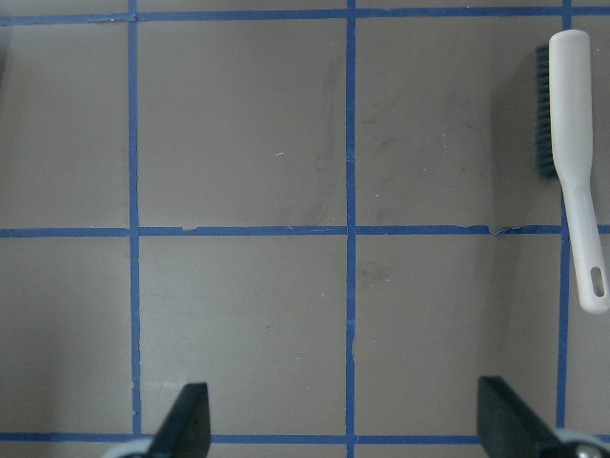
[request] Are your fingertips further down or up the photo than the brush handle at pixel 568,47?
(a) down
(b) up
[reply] a
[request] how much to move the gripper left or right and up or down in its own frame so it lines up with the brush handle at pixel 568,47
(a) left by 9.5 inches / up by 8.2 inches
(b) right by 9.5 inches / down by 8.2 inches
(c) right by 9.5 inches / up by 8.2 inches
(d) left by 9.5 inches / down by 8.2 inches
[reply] c
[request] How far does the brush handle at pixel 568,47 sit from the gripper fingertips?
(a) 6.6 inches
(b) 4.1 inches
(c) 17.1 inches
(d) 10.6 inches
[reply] c
